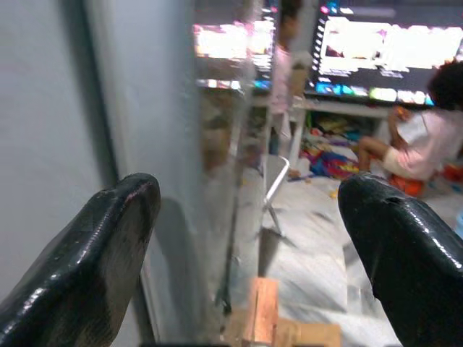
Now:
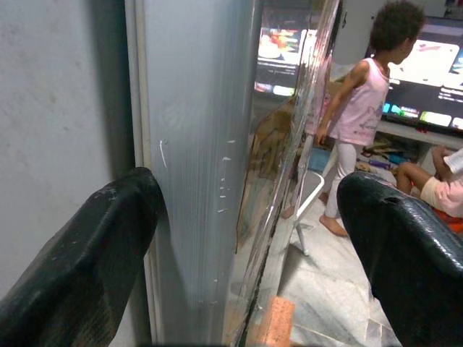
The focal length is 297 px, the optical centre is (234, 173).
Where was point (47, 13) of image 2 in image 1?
out of view
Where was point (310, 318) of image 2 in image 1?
[295, 294]
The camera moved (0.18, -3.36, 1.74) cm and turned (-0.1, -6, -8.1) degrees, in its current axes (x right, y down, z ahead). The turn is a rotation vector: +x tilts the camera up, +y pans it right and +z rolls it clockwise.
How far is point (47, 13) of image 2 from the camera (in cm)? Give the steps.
In image 1: out of view, so can't triangulate
Estimated depth ≈ 7.2 cm
